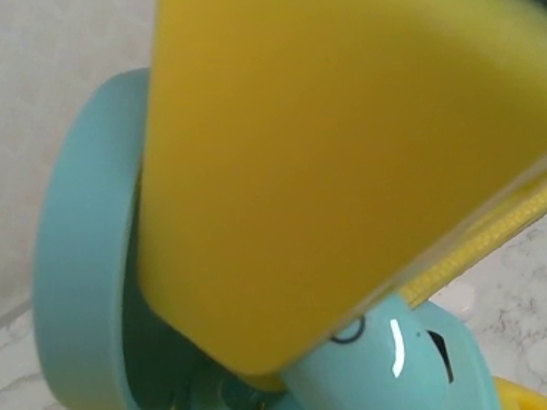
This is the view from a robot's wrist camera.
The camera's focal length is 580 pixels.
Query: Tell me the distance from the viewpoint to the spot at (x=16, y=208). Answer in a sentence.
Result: From the lens, the spot at (x=16, y=208) is about 61.1cm away.
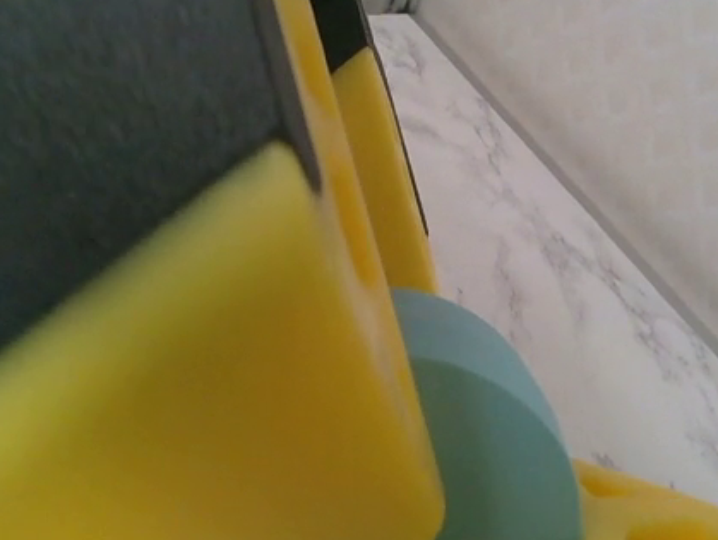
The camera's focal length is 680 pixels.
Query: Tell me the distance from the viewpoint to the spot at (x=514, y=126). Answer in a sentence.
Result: From the lens, the spot at (x=514, y=126) is about 71.2cm away.
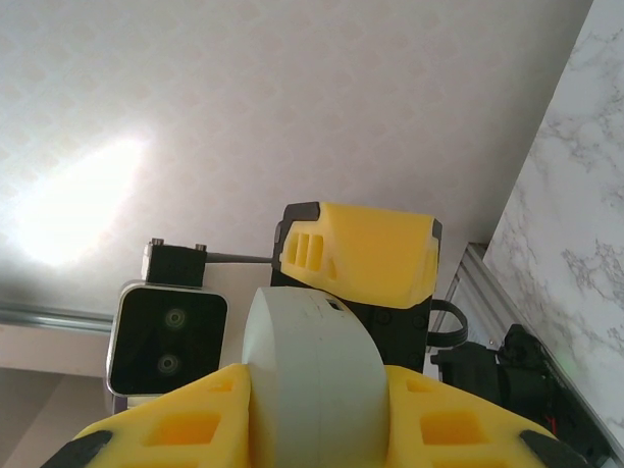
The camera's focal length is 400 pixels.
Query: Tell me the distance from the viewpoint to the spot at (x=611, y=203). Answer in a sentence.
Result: From the lens, the spot at (x=611, y=203) is about 44.6cm away.
